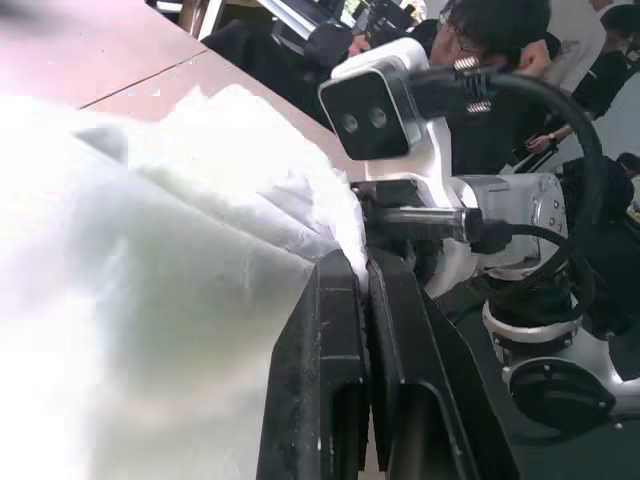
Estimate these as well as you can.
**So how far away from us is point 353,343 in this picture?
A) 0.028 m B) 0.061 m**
B)

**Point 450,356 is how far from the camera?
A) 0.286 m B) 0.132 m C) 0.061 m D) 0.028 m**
C)

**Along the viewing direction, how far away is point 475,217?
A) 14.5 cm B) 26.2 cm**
A)

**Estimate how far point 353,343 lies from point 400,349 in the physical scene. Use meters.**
0.007 m.

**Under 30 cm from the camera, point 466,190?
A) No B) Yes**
B)

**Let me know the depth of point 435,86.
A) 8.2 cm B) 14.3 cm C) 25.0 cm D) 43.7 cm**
B)

